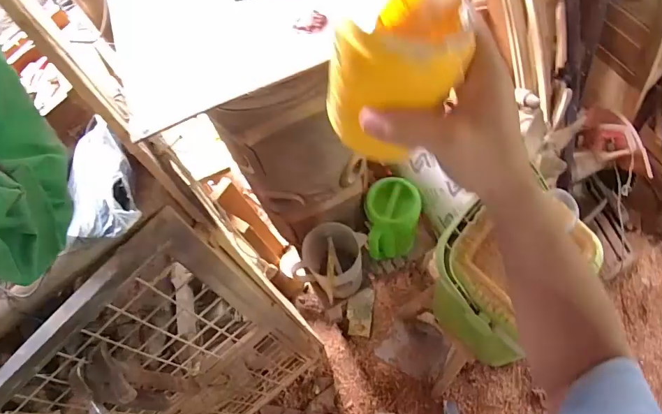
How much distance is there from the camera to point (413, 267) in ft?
5.051

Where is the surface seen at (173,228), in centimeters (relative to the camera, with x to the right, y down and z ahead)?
(-19.4, 2.6, 50.5)

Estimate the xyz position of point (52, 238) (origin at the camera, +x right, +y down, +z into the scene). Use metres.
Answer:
(-0.208, 0.022, 0.273)

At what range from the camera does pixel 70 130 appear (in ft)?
1.886

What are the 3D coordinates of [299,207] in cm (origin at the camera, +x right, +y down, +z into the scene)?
(-6.7, 0.1, 90.5)

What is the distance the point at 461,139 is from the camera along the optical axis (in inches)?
10.66

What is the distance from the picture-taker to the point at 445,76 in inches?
9.76

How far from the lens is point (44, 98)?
2.110ft

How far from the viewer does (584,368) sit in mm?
347

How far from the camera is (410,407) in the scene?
4.353 ft

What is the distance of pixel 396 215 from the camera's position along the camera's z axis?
1002 millimetres

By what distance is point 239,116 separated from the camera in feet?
2.205
